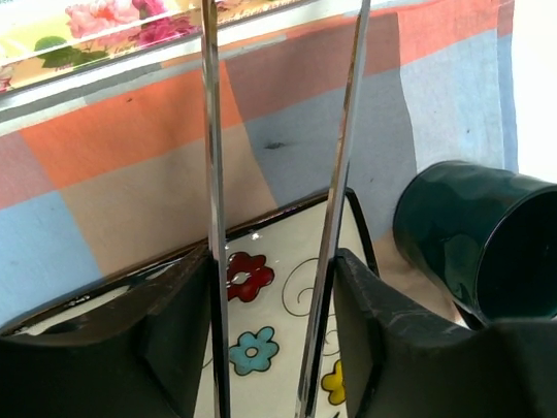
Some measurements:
How much distance separates the camera from the spot at pixel (128,263) (inches)? Number only.

9.0

Which is closer to the camera if you compare the spot at pixel (228,40) and the spot at pixel (500,331)?

spot at pixel (500,331)

farther from camera: the spot at pixel (100,102) or the spot at pixel (296,244)?

spot at pixel (296,244)

How far away from the viewer does the spot at pixel (371,292) sit (inches)? Number only.

3.8

Give the 3D distance separating the spot at pixel (296,244) and the spot at pixel (228,40). Measure in inches. Number only.

4.7

Is the spot at pixel (416,72) more than 16 inches from where the picture was taken? Yes or no?

no

Measure the straight-line distance from the spot at pixel (128,263) to the spot at pixel (371,292). Measure in inches. Number only.

6.6

